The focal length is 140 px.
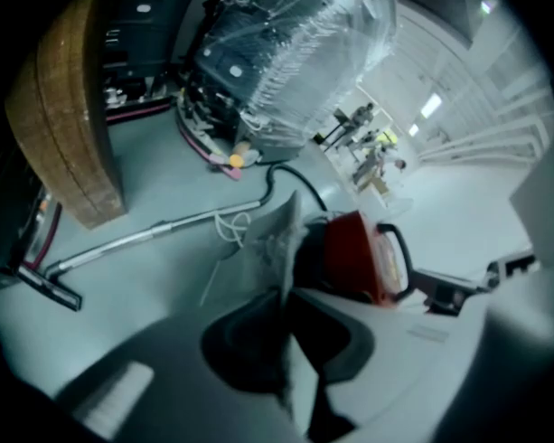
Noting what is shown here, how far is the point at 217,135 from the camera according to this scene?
615mm

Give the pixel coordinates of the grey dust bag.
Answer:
(275, 230)

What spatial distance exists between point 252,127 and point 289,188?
0.44 m

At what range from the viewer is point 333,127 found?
1.50 metres

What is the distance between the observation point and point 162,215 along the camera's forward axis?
382mm

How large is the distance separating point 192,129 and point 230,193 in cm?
34.3

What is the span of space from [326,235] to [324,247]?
18 mm

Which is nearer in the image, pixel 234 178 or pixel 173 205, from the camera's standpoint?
pixel 173 205

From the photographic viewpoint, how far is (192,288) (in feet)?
1.15

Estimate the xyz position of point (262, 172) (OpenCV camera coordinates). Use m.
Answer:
(-0.084, -0.283, 0.754)

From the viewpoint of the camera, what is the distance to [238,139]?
0.58m

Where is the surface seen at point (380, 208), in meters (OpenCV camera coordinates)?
(1.847, -0.234, 2.065)

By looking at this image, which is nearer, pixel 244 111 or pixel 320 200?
pixel 244 111

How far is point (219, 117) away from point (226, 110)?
0.09 m

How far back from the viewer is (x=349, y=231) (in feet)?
0.54

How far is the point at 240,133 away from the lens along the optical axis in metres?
0.55

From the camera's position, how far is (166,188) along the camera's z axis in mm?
422

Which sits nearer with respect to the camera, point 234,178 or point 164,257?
point 164,257
